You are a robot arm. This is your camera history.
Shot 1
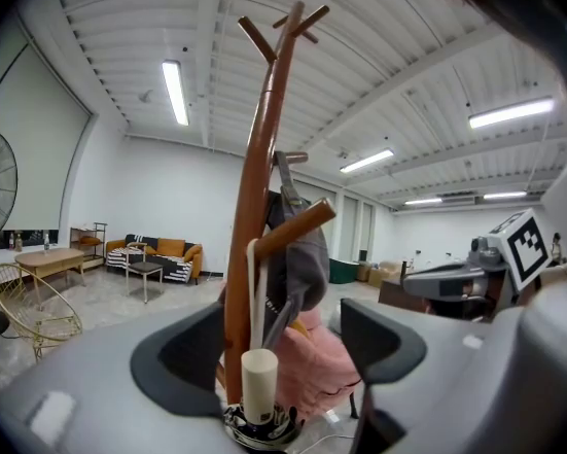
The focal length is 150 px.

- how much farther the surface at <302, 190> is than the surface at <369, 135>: 1.68 metres
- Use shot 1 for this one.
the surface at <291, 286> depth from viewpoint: 0.15 metres
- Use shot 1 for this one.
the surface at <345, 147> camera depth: 2.65 metres
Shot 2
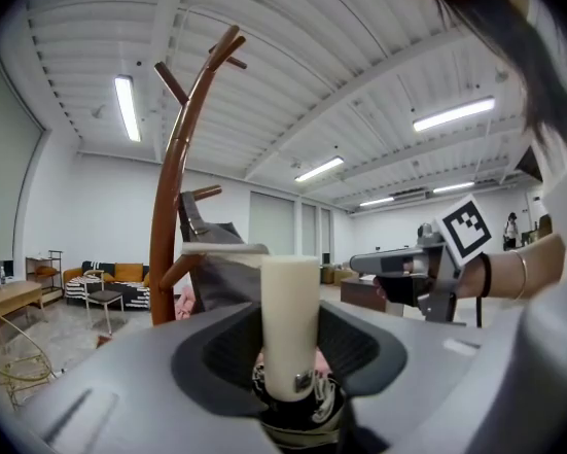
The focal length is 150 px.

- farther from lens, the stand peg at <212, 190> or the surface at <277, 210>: The surface at <277, 210>
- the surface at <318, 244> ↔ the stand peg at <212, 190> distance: 4.71 metres
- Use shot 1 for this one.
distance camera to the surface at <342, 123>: 1.85 metres
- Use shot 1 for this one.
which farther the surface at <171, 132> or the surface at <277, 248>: The surface at <171, 132>
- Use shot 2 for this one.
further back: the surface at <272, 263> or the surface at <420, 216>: The surface at <420, 216>
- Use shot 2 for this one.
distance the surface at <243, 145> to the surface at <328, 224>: 3.69 metres
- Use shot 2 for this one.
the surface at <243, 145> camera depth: 2.54 metres
